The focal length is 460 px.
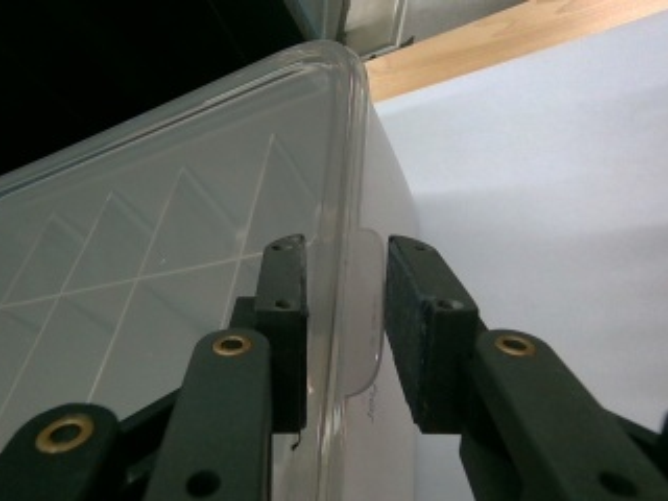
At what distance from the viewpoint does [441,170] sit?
0.24 m

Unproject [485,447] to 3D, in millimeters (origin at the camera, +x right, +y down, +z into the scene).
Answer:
(23, 30, 70)

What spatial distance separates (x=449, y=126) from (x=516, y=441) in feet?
0.73

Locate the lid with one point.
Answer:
(130, 282)

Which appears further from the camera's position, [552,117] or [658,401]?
[552,117]

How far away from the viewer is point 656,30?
8.95 inches

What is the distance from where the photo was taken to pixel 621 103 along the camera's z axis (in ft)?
0.70

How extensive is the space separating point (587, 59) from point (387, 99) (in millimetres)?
129

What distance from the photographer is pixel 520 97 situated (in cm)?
24.3

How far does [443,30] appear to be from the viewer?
1.51 metres

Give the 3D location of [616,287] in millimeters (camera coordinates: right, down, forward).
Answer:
(101, 13, 168)

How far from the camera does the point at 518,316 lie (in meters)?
0.18

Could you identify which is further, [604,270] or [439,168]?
[439,168]

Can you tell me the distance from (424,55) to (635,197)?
0.676 feet

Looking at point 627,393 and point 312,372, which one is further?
point 627,393

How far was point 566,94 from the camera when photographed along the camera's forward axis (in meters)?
0.23

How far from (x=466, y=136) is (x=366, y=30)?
5.558ft

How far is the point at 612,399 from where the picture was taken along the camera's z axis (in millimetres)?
149
